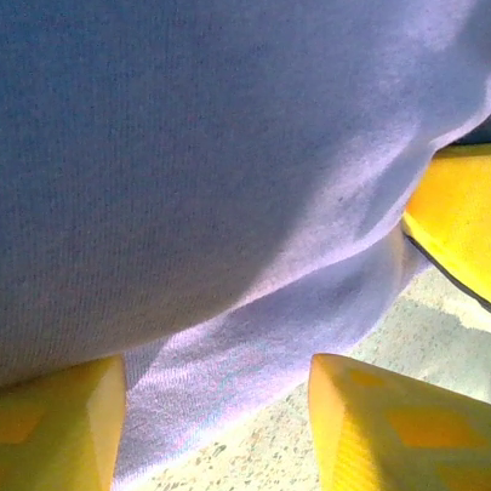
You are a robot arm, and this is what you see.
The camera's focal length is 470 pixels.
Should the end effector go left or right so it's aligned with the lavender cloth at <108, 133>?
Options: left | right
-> left
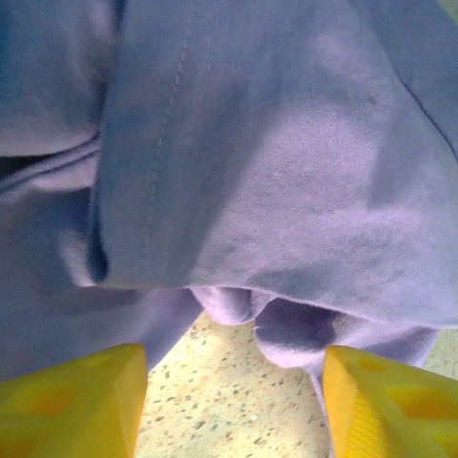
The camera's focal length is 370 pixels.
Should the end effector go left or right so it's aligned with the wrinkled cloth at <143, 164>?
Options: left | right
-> left
